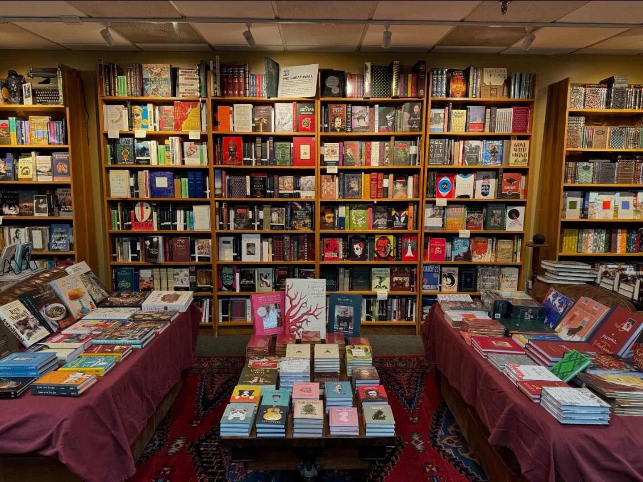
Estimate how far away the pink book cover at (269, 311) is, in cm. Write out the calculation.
Endpoints: (267, 292), (267, 335)
True size ≈ 30.9 cm
Apparent size = 335 - 292 = 43 px
Focal length ≈ 400 px
Depth = focal length * true size / apparent size = 400 * 30.9 / 43 = 287.4 cm
